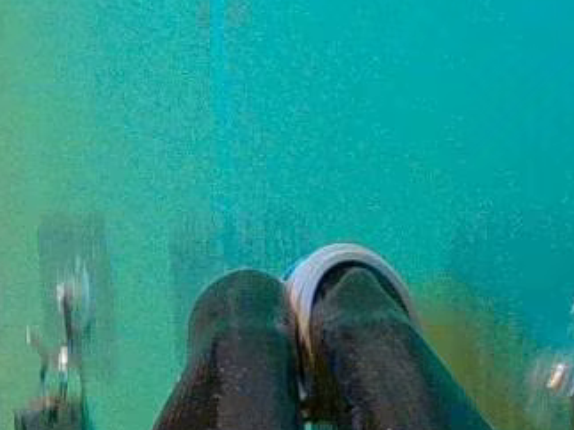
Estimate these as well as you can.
Distance, the surface at 210,73 to the surface at 4,327?
a) 18.2 cm b) 4.5 cm c) 9.0 cm d) 36.7 cm
-> a
Tell me which of the surface at 414,422 and the surface at 223,254 sits nearer to the lens.
a) the surface at 223,254 b) the surface at 414,422
-> b
Could you check which is nearer to the camera, the surface at 210,73 or the surface at 288,356?
a) the surface at 210,73 b) the surface at 288,356
-> b
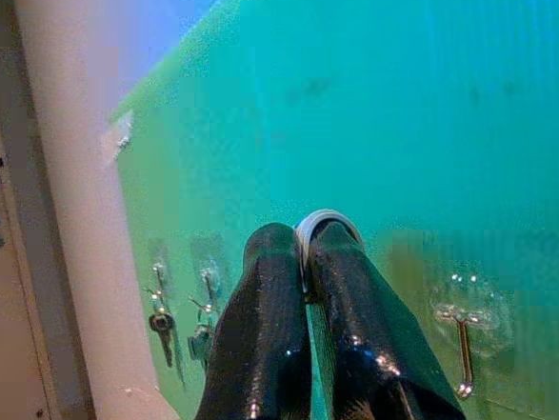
Distance, the surface at 521,295 to the surface at 169,85?
a) 48.3 cm b) 24.9 cm c) 93.4 cm d) 180.9 cm
-> b
Tell me which of the surface at 372,39 and the surface at 530,195 sits nearer to the lens.
a) the surface at 372,39 b) the surface at 530,195
-> b
Could you check which is nearer to the camera, the surface at 322,161 or the surface at 169,85?
a) the surface at 169,85 b) the surface at 322,161
-> b
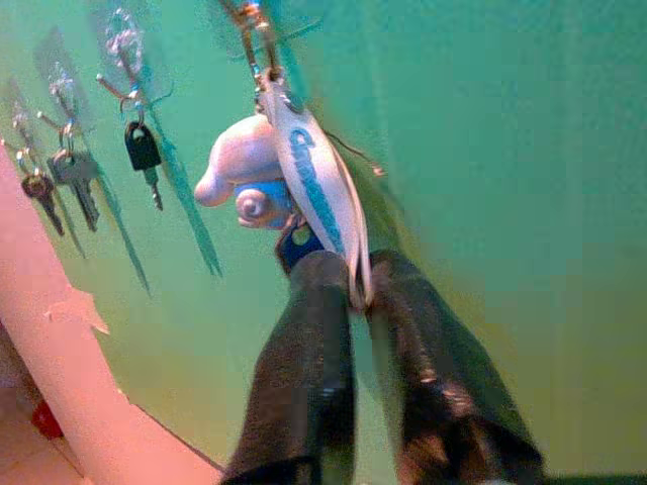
Distance, the white-and-blue strap tag at 315,193 to the surface at 188,163?
a) 10.5 cm b) 20.4 cm c) 5.4 cm
-> a
Could you check which is nearer to the camera, the surface at 188,163 or the surface at 351,43?
a) the surface at 188,163 b) the surface at 351,43
-> b
